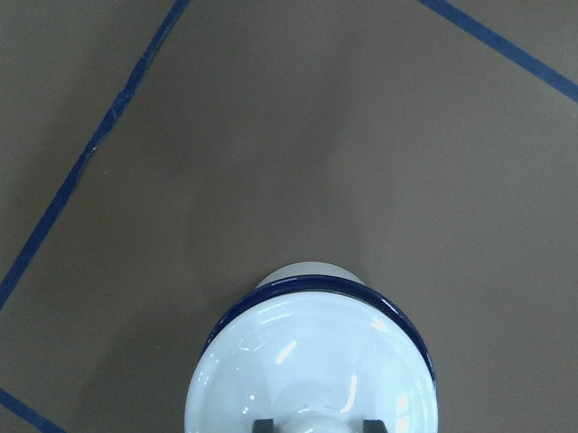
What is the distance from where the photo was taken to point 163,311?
29.0cm

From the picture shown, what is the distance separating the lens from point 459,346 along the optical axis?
0.28 m

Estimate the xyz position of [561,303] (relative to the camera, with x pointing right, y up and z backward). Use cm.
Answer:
(18.2, -5.7, -28.1)

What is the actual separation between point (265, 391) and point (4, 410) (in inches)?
9.66

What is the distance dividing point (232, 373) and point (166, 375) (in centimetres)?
14.9

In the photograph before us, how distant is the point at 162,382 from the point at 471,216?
24.1 cm

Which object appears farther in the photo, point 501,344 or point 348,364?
point 501,344

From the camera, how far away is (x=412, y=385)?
6.45 inches

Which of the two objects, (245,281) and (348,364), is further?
(245,281)

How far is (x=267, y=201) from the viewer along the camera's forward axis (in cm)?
28.6

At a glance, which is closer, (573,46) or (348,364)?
(348,364)

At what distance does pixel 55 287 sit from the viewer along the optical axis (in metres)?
0.29

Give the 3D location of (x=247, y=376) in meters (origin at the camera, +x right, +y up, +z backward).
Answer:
(-0.016, -0.061, -0.163)

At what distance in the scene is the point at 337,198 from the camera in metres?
0.28

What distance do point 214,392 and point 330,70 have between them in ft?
0.70

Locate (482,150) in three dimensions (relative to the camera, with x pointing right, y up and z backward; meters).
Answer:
(0.129, 0.046, -0.280)

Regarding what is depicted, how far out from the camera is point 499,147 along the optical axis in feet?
0.92

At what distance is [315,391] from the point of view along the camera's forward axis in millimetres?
158

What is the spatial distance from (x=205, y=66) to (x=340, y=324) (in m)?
0.20

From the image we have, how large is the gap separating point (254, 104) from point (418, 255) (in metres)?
0.15

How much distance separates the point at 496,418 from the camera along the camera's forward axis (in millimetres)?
285
